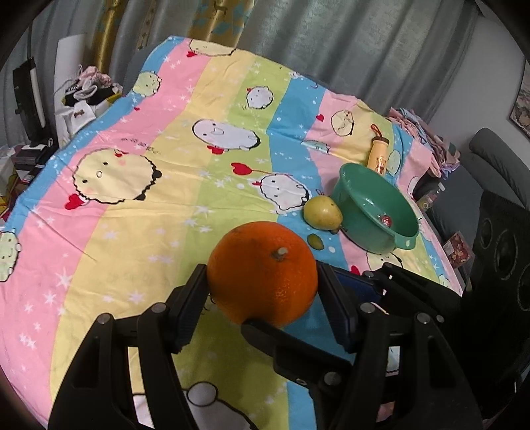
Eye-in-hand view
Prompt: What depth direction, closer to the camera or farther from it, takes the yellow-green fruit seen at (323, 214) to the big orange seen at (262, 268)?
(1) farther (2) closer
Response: 2

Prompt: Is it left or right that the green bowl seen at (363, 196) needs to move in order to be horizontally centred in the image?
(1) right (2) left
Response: 2

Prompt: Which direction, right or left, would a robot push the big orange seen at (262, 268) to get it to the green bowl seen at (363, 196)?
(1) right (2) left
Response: 1

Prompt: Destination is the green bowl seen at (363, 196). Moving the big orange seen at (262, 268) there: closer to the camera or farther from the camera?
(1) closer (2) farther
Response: 2

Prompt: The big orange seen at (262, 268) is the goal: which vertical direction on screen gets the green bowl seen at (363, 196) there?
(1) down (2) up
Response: 1

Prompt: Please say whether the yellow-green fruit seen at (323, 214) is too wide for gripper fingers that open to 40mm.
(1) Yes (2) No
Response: 1

